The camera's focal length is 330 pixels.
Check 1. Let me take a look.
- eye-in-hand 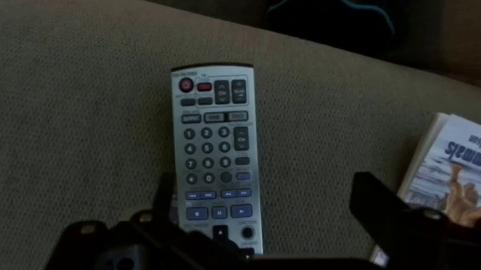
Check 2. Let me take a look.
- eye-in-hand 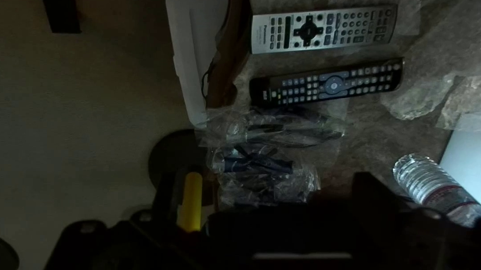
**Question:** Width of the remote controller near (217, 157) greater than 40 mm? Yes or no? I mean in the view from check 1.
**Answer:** yes

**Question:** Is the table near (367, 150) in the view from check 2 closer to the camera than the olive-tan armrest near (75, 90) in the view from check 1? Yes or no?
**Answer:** no

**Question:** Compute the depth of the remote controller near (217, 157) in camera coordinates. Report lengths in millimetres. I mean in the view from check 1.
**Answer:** around 207 mm

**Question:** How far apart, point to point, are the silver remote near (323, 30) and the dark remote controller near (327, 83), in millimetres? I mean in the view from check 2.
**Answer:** around 75 mm

